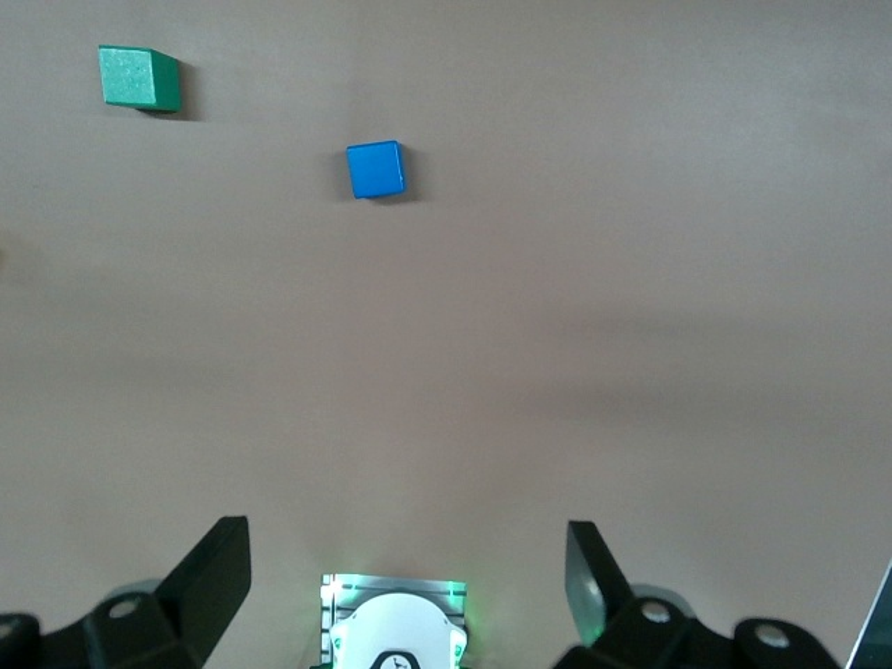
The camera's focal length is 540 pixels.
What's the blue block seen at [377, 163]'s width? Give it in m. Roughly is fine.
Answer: Something like 0.05 m.
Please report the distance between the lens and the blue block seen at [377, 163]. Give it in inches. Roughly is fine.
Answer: Around 20 in.
